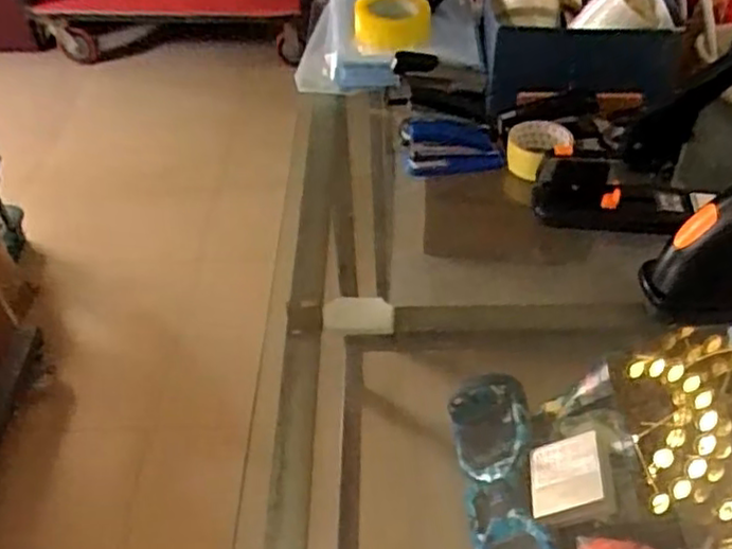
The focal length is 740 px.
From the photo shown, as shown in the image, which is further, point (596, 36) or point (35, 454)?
point (35, 454)

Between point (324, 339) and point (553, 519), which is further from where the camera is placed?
point (553, 519)

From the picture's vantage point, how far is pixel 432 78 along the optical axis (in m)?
1.186

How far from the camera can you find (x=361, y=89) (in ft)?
4.171

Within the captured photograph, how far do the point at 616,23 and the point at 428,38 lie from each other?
1.117 feet

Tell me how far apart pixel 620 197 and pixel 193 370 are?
1821mm

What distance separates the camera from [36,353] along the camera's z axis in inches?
83.84

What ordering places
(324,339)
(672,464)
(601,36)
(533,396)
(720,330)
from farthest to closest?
(533,396)
(720,330)
(672,464)
(601,36)
(324,339)

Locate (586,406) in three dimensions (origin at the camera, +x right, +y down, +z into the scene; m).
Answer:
(0.509, 0.305, 1.645)

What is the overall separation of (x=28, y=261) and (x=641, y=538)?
190.7cm

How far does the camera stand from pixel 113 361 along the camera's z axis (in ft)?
8.044

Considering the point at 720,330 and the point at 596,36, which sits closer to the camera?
the point at 596,36

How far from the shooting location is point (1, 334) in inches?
85.56

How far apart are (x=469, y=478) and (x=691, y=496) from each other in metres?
0.498

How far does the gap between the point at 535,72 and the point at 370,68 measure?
28.2 centimetres

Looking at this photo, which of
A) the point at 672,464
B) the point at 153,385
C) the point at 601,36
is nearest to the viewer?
the point at 601,36

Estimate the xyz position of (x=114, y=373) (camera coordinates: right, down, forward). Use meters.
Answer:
(-0.806, 0.328, 2.435)

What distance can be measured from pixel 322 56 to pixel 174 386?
1470 mm

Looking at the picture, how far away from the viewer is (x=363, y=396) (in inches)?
75.34

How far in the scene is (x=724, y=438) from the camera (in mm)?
1446

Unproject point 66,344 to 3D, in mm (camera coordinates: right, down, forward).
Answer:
(-954, 234, 2437)

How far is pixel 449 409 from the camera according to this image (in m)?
1.801

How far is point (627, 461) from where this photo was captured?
4.921 ft
